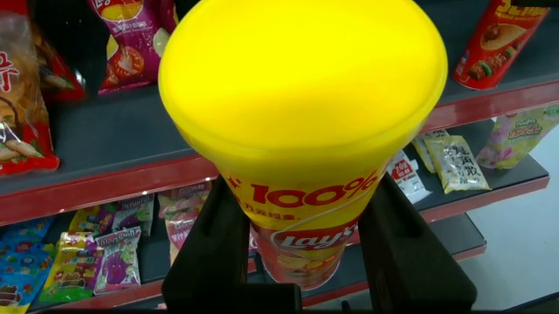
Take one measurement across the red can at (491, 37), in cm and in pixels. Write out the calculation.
Real size ≈ 6.6 cm
Endpoints: (477, 27), (517, 55)
Apparent size = sqrt((517 - 477)^2 + (55 - 27)^2) = 49 px
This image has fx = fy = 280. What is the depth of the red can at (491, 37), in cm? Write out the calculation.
Depth = focal length * real size / apparent size = 280 * 6.6 / 49 = 37.7 cm
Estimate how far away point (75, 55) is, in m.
0.497
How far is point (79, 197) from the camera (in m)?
0.348
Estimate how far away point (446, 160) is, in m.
0.819
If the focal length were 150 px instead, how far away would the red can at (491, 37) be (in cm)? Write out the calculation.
Depth = focal length * real size / apparent size = 150 * 6.6 / 49 = 20.2 cm
